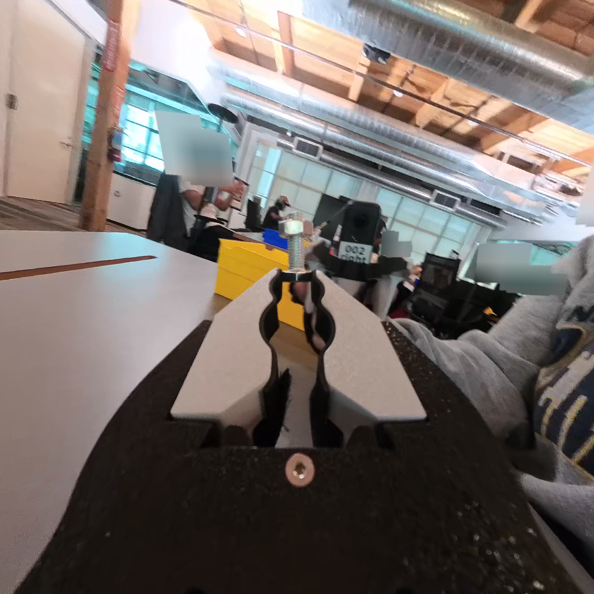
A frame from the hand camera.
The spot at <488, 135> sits 410 centimetres from the camera.
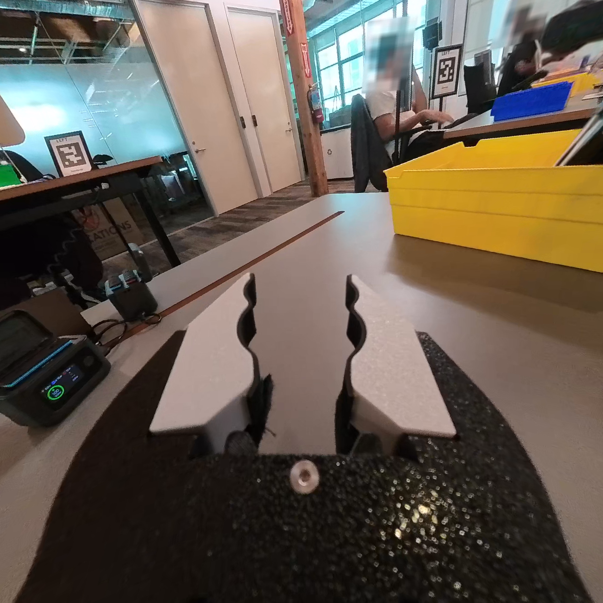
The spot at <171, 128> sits 331 centimetres from the camera.
